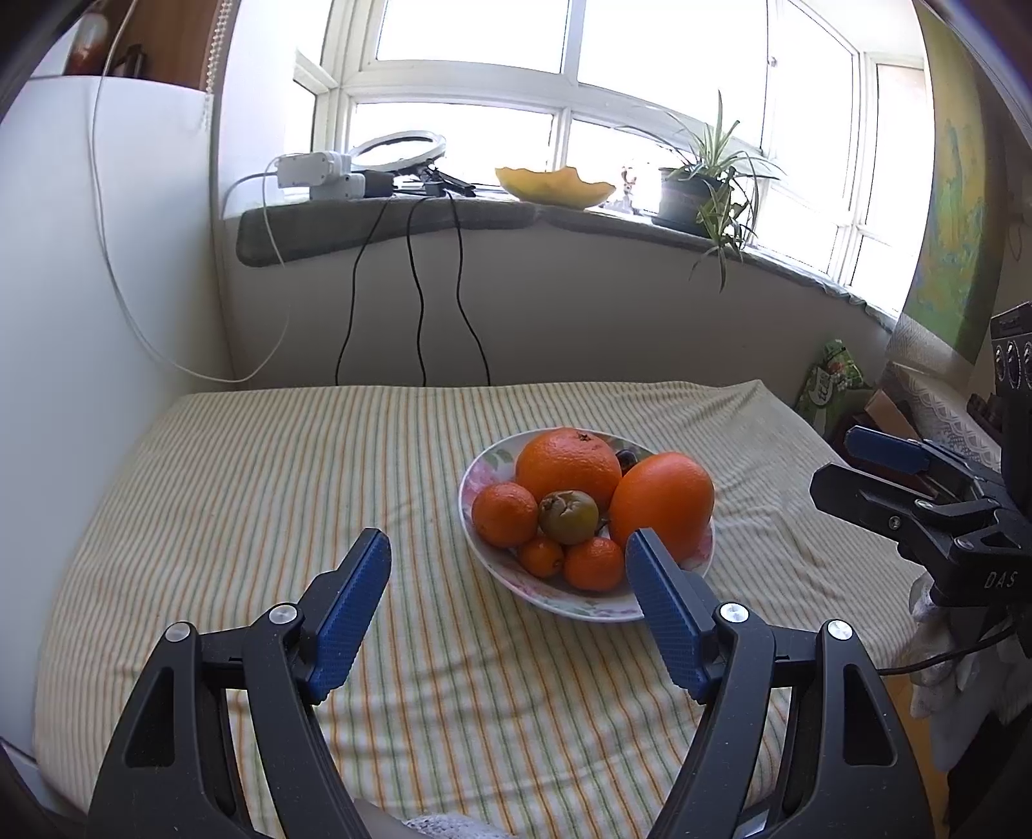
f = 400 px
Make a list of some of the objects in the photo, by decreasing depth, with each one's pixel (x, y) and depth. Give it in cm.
1. white ring light: [437, 150], 70.9 cm
2. green plastic bag: [834, 388], 67.5 cm
3. yellow bowl: [564, 187], 47.1 cm
4. potted spider plant: [713, 195], 44.3 cm
5. white power adapter: [327, 175], 40.6 cm
6. floral plate: [496, 464], 29.5 cm
7. orange fruit: [564, 459], 25.0 cm
8. orange fruit: [542, 557], 21.6 cm
9. orange fruit: [671, 494], 21.5 cm
10. orange fruit: [504, 515], 21.3 cm
11. orange fruit: [596, 564], 21.1 cm

